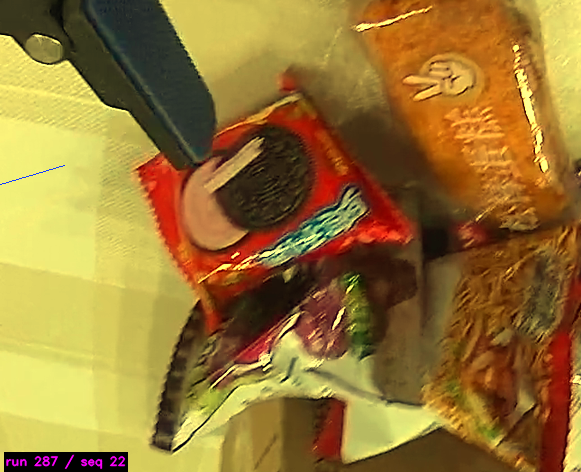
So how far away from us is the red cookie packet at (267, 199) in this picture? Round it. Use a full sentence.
The camera sees the red cookie packet at (267, 199) at a depth of 0.16 m.
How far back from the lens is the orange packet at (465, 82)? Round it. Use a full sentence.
From the lens, the orange packet at (465, 82) is about 0.13 m away.
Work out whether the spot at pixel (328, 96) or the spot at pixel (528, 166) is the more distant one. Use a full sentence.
Comparing the spot at pixel (328, 96) with the spot at pixel (528, 166), the object at greater depth is the spot at pixel (328, 96).
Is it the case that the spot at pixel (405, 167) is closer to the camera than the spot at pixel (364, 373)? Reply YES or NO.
NO
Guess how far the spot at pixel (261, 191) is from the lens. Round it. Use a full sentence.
The spot at pixel (261, 191) appears at a camera distance of 0.16 m.
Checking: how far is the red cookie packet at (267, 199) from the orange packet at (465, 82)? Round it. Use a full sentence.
The red cookie packet at (267, 199) and the orange packet at (465, 82) are 0.06 m apart.
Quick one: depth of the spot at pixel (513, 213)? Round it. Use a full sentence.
The depth of the spot at pixel (513, 213) is 0.16 m.
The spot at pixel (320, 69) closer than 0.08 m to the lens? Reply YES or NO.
NO
